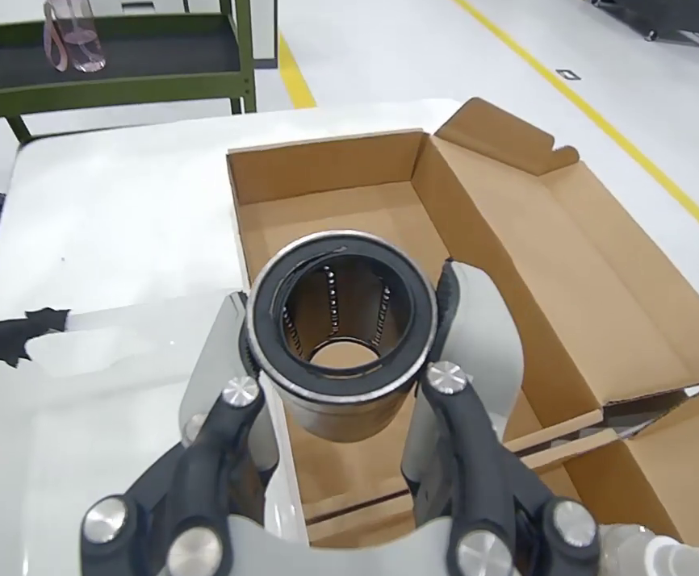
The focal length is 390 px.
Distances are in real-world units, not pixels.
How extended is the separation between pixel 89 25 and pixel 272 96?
0.82 m

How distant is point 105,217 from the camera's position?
0.41 meters

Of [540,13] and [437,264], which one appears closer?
[437,264]

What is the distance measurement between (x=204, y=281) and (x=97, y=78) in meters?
0.80

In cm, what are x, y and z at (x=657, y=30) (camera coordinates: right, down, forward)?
(225.9, -190.2, 265.3)

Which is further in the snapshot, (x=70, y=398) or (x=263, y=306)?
(x=70, y=398)

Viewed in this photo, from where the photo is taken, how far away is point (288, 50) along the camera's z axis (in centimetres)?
188.4

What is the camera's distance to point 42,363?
0.25 metres

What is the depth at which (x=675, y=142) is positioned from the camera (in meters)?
1.84

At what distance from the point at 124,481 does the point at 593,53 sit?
3.16 meters

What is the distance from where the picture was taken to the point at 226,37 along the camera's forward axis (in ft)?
3.36

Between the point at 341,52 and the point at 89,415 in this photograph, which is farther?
the point at 341,52

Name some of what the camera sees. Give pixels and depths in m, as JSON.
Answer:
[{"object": "linear bearing", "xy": [346, 415], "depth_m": 0.102}]

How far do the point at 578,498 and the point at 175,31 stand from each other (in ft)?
4.21

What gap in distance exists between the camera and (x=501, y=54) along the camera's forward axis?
2.15 m

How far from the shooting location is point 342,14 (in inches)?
87.07

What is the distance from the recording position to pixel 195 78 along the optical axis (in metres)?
0.82

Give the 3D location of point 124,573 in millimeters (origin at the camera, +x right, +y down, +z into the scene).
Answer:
(-37, 47, 60)
